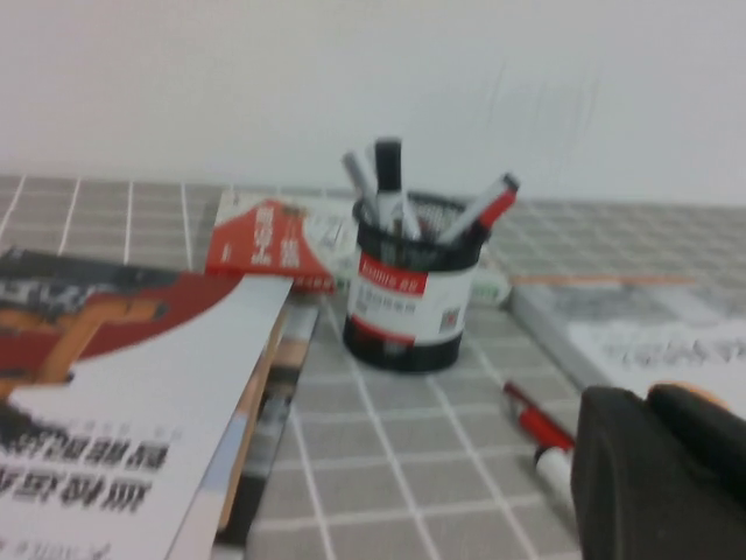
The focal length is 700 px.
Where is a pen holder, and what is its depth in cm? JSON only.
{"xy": [410, 286], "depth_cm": 43.9}
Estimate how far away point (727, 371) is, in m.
0.48
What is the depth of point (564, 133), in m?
0.80
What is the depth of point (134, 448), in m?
0.35
